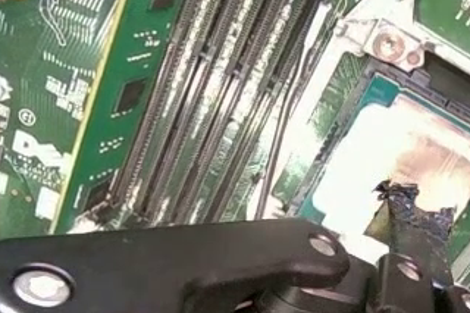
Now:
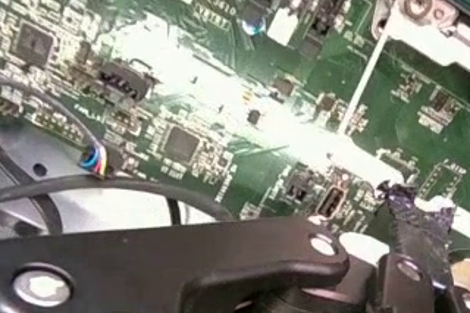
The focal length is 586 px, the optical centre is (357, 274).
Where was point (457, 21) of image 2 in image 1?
hidden
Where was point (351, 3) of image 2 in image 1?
hidden
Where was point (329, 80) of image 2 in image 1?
hidden
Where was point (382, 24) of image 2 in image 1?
hidden
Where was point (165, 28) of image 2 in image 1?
hidden
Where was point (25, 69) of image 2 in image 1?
out of view
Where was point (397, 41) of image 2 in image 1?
hidden
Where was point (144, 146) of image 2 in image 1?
out of view
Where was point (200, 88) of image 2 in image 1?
hidden
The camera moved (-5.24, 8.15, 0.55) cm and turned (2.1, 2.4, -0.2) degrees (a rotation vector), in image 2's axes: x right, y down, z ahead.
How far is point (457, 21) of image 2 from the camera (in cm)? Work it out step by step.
In image 1: hidden, so can't triangulate
Depth by eye: about 19.0 cm
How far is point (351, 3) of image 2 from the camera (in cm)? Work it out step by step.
In image 1: hidden, so can't triangulate
Depth by eye: about 19.2 cm
